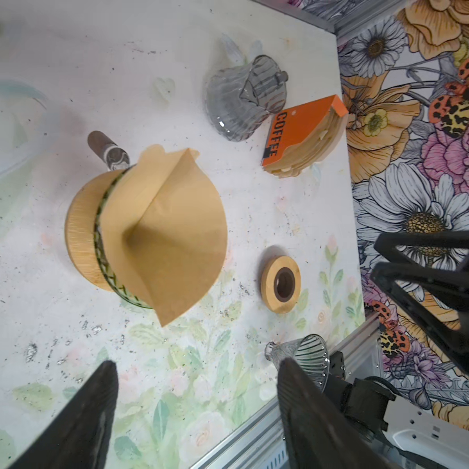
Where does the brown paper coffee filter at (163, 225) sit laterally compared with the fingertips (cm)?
2.6 left

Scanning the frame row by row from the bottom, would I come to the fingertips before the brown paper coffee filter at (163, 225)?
yes

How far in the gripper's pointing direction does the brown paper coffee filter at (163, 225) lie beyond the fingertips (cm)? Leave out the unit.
12.6

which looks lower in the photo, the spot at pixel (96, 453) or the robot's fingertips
the spot at pixel (96, 453)

